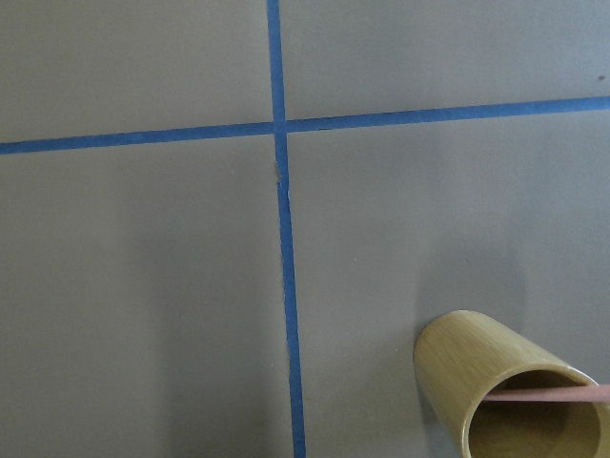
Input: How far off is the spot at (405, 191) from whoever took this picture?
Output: 35.9 centimetres
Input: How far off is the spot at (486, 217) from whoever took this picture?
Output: 35.6 centimetres
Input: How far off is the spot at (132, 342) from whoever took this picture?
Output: 37.0 centimetres
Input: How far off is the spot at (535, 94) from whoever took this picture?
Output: 35.3 centimetres
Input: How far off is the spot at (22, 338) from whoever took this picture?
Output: 37.4 centimetres
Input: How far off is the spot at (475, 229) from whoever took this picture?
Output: 35.7 centimetres
